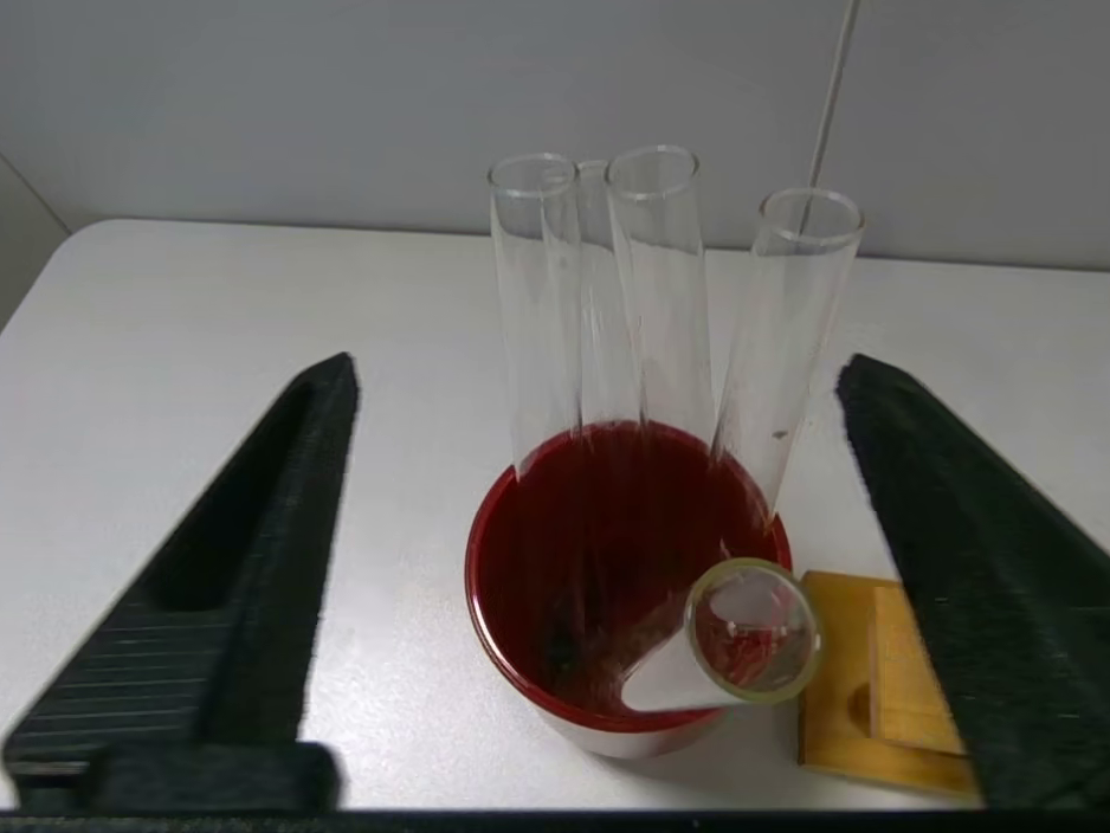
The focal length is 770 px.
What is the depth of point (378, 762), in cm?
26.0
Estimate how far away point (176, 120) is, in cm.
36.1
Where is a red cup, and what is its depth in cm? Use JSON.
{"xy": [625, 511], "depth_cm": 22.6}
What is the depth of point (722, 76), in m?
0.287
